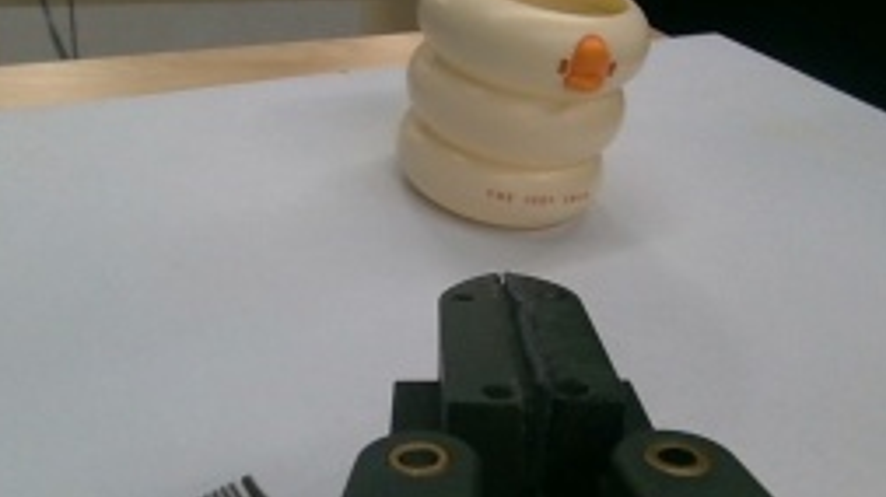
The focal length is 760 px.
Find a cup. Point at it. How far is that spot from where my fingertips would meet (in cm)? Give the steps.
Where the fingertips would meet: at (491, 343), depth ≈ 11.2 cm
Cup: at (534, 47), depth ≈ 30.1 cm
Ahead = object depth − fingertip depth = 30.1 − 11.2 = 18.9 cm
Right of the fingertips ≈ 3.4 cm
Down from the fingertips ≈ -11.4 cm
Total distance = √(ahead² + right² + down²) = √(18.9² + 3.4² + (-11.4)²) = 22.3 cm
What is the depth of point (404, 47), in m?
0.58
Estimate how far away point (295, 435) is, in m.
0.24
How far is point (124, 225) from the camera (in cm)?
31.6
